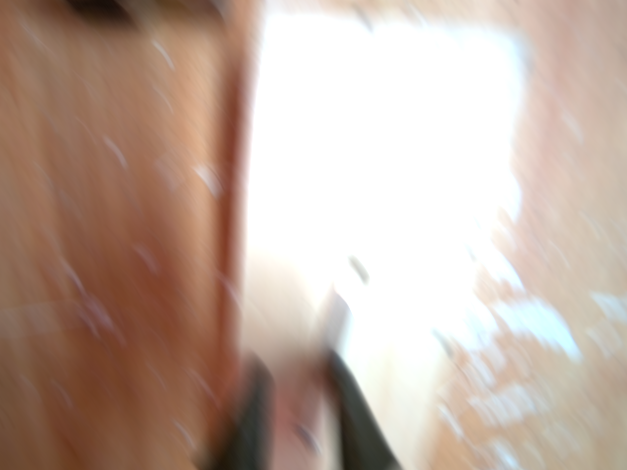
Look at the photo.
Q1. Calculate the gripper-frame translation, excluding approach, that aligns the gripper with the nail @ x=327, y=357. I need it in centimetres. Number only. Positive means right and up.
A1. (+0.9, +0.6)

